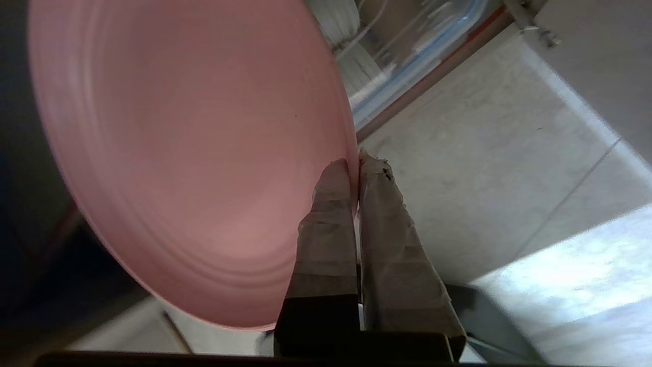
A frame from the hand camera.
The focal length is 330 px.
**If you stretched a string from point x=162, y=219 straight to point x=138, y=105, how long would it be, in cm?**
7.2 cm

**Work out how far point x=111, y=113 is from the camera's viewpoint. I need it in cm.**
19.3 cm

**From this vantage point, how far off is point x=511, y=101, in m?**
0.575 m

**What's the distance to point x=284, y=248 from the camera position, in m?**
0.191 m

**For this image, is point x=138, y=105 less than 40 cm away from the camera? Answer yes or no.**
yes

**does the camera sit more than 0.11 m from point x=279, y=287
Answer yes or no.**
yes

